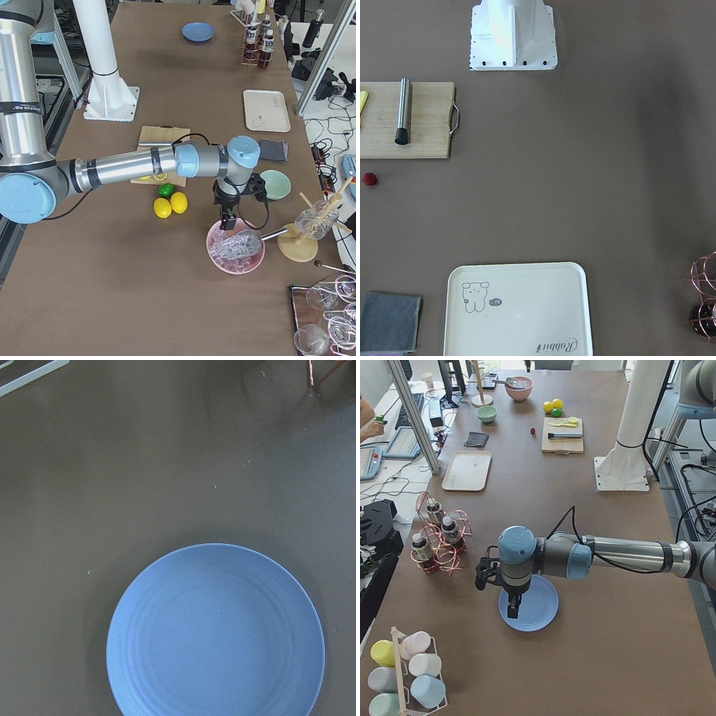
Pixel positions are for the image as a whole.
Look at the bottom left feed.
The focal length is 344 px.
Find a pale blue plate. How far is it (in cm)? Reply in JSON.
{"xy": [216, 632], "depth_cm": 37.6}
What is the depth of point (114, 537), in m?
0.389
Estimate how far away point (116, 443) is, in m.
0.398
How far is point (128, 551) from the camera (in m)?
0.388
